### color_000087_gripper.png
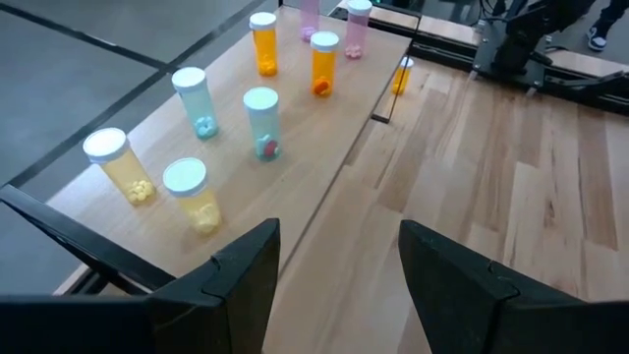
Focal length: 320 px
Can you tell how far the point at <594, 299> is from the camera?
Around 364 millimeters

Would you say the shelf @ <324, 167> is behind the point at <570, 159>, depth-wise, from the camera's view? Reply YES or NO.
NO

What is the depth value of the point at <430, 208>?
Around 434 millimeters

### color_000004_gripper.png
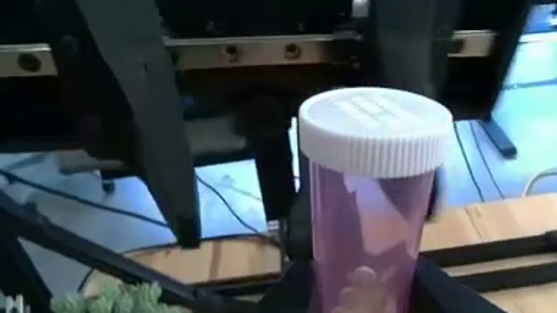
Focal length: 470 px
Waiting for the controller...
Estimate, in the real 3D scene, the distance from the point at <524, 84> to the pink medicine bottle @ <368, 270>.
Around 3229 millimeters

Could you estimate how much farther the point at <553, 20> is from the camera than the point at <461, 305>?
Around 3407 millimeters

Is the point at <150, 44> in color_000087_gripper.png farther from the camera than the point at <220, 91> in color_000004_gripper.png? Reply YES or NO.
YES

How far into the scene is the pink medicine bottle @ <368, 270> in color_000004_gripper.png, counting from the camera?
Around 88 millimeters

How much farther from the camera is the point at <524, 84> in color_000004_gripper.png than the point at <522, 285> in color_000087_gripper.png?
2819 millimeters

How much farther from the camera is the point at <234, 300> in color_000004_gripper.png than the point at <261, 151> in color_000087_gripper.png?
331 millimeters

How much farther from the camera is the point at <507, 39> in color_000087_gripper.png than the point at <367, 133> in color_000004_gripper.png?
490 millimeters

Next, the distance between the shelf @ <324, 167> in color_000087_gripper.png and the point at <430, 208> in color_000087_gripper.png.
Around 217 millimeters

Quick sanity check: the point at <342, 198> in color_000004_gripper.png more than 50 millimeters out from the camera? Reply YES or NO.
YES

